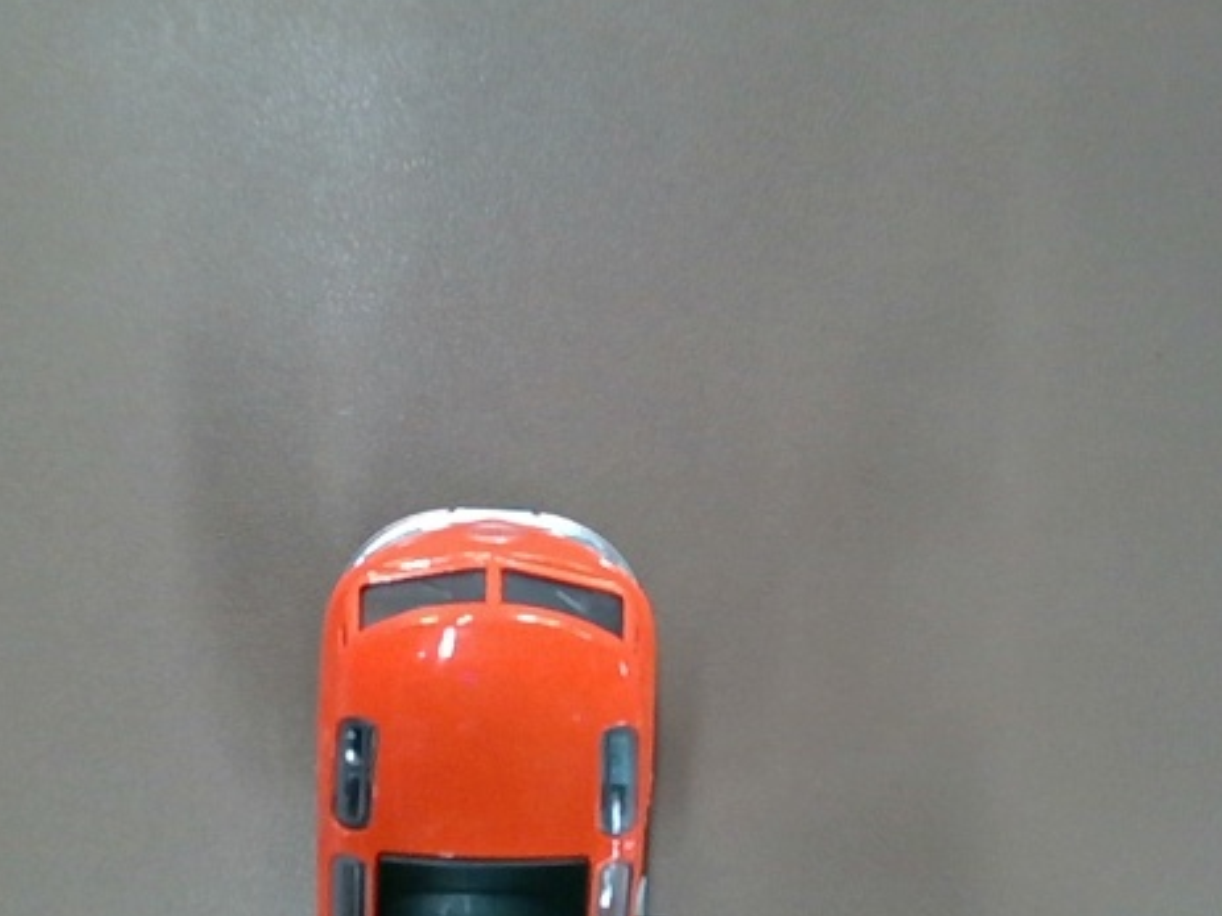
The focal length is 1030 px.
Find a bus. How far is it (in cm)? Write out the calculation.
Pixel: (489, 632)
Endpoints: (319, 860), (644, 861)
Size in the image = sqrt((644 - 319)^2 + (861 - 860)^2) = 325 px
Actual size ≈ 4.1 cm
Distance = focal length * actual size / size in the image = 1030 * 4.1 / 325 = 13.0 cm
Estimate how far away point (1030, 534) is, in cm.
17.8
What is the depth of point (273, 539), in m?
0.172
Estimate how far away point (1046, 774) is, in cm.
18.3
